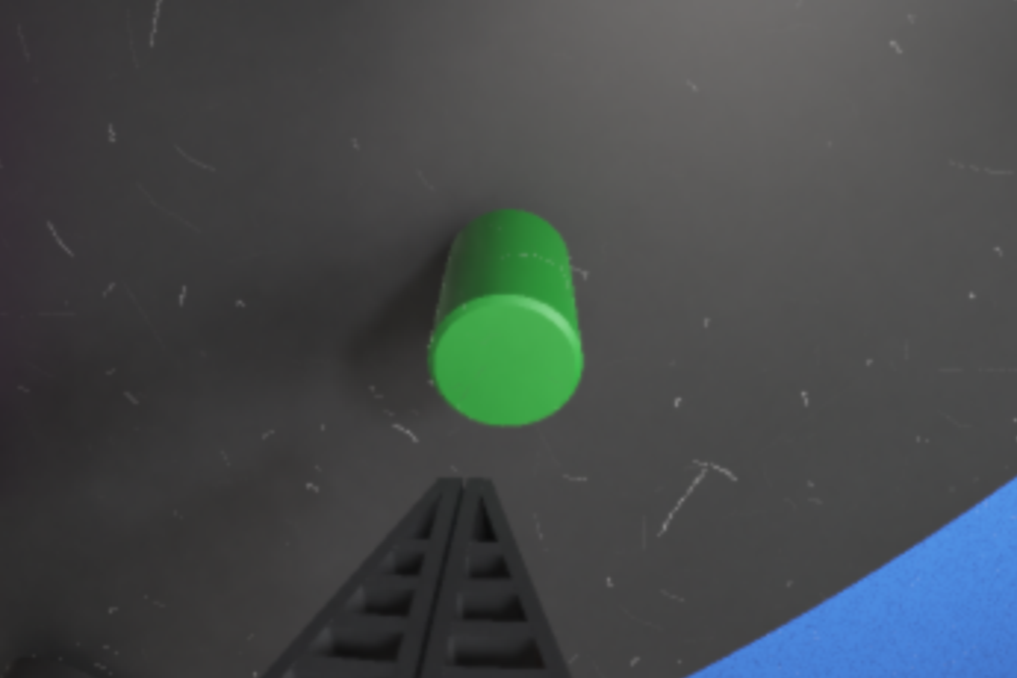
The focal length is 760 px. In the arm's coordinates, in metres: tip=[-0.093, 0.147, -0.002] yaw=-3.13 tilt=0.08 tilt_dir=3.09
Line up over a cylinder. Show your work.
Cylinder: pixel (505, 322)
Spot straight below the gripper: (477, 389)
Offset right in the picture: about 0.006 m
Offset up in the picture: about 0.015 m
Picture right, in the arm's axes = (cos(yaw), sin(yaw)) = (cos(-3.13), sin(-3.13)) = (-1.000, -0.012)
Picture up, in the arm's axes = (-sin(yaw), cos(yaw)) = (0.012, -1.000)
Move = offset right * picture right + offset up * picture up = 0.006 * (-1.000, -0.012) + 0.015 * (0.012, -1.000) = (-0.006, -0.015) m
New position = tip + move = (-0.093, 0.147) + (-0.006, -0.015) = (-0.099, 0.132) m
Distance to move = sqrt((-0.006)^2 + (-0.015)^2) = 0.016 m
Lined up to begin with (within 0.02 m)? 0.016 < 0.02, so yes
